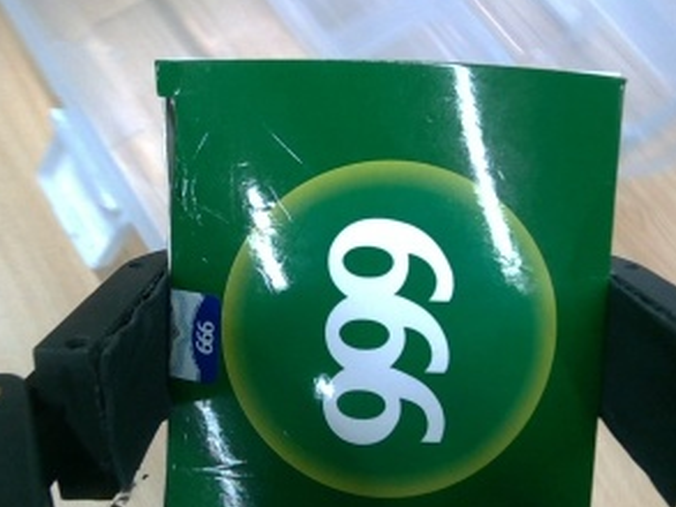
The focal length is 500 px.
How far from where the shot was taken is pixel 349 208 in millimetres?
79

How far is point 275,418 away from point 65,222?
23.6 cm

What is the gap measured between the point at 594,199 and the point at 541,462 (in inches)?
1.77

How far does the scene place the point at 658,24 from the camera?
379 mm

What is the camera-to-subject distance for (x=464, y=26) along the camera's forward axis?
1.224 ft

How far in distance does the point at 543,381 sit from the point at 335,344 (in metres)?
0.035

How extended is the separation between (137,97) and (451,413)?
34.0 cm

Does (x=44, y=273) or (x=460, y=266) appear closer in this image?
(x=460, y=266)

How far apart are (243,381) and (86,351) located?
0.028 metres

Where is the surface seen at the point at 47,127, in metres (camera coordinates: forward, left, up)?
(0.341, 0.202, 0.087)

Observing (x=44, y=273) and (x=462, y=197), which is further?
(x=44, y=273)

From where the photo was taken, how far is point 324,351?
8.2 centimetres

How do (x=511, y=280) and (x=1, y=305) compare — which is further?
(x=1, y=305)

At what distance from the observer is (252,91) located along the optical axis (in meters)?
0.078

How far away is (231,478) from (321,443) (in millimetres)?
17

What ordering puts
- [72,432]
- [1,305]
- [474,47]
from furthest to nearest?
[474,47], [1,305], [72,432]

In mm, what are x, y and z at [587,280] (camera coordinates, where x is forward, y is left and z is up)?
(83, -41, -4)

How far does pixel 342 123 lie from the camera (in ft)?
0.257

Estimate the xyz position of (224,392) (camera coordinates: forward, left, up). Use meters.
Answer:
(0.084, 0.019, -0.023)

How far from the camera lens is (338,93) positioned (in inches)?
3.05

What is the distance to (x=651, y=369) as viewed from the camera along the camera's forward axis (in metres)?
0.075

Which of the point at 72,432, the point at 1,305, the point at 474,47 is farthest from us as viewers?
the point at 474,47

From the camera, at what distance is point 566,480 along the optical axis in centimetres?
8.7
